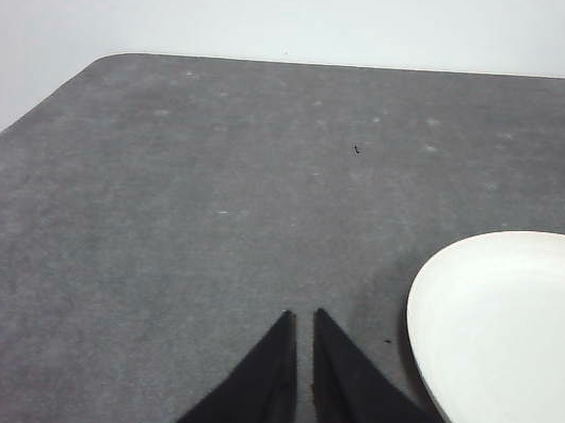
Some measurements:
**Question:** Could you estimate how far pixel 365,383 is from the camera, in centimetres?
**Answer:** 8.5

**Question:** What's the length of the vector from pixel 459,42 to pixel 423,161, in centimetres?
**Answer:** 31.4

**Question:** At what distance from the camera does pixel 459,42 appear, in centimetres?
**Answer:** 67.7

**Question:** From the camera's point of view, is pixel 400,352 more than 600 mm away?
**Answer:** No

